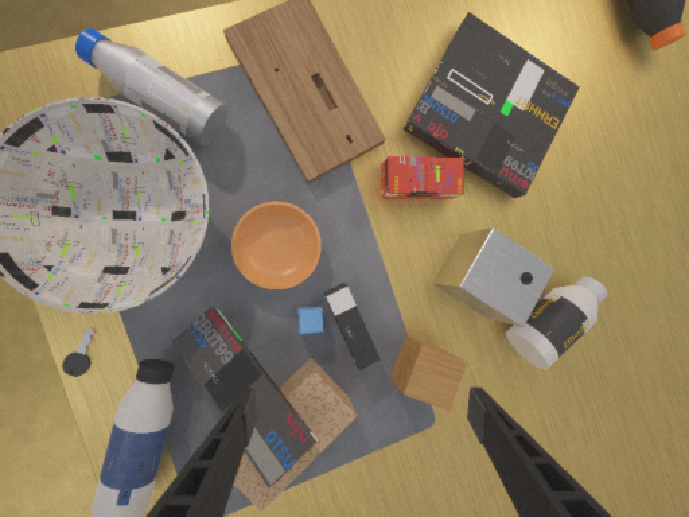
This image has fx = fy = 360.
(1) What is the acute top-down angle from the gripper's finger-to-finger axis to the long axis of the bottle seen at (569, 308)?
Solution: Around 39 degrees.
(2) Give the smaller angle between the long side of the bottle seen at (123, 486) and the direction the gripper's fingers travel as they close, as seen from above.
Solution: Around 77 degrees.
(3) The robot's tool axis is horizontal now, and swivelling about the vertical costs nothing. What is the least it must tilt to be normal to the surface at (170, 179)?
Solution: Around 45 degrees.
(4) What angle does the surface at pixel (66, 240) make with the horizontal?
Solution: Around 44 degrees.
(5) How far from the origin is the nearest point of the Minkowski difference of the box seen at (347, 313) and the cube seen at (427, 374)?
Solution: Around 2.5 centimetres.
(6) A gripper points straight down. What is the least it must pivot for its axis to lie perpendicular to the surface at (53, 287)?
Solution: Around 58 degrees.
